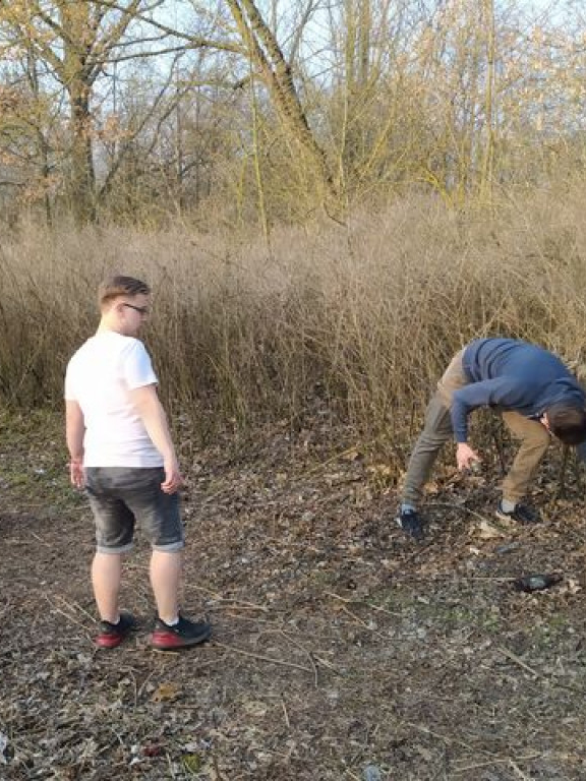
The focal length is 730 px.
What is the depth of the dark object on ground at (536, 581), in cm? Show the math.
Edges: (511, 582), (560, 581)
Physical size ≈ 23.8 cm
Size in the image = √((560 - 511)² + (582 - 581)²) = 49 px
Depth = focal length · physical size / size in the image = 730 · 23.8 / 49 = 354.6 cm
